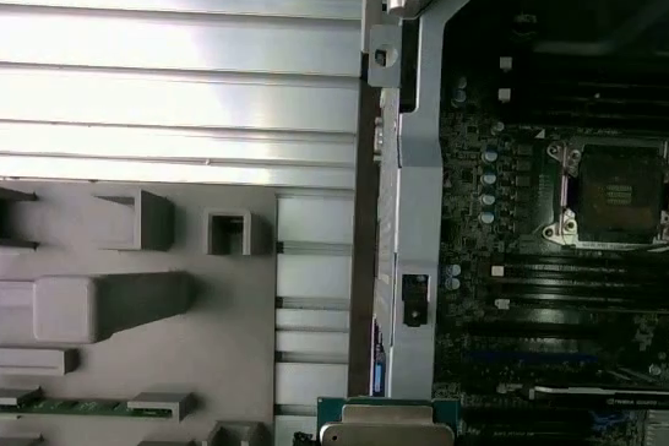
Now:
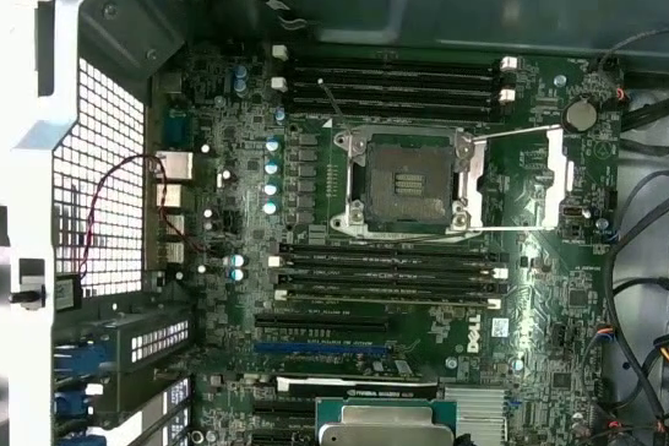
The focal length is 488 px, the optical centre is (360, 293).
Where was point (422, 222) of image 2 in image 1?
[630, 232]
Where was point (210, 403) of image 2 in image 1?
hidden
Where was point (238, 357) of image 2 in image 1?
[448, 365]
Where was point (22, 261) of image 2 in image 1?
[405, 277]
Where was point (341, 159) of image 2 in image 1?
[552, 170]
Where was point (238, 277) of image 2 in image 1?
[454, 286]
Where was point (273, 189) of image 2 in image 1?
[492, 199]
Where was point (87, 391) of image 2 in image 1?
hidden
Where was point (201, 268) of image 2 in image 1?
hidden
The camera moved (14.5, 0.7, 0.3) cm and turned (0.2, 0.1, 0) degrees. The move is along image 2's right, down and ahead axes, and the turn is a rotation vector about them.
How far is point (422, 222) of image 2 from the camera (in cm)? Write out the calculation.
Match in image 1: (630, 232)
Lens distortion: small
Without the rotation = (630, 232) rotated by (-0.2, -0.1, 0) degrees = (629, 234)
Disparity in x = 629 - 422 = 207 px
Pixels from centre = 629 - 360 = 269 px
Depth = (focal length * move right - pixels from centre * move ahead) / disparity = (488 * 14.5 - 269 * 0.3) / 207 = (7076 - 80.7) / 207 = 6995.3 / 207 = 33.8 cm
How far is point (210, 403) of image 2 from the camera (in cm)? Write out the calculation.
Match in image 1: hidden, so can't triangulate
Estimated depth: about 33.9 cm
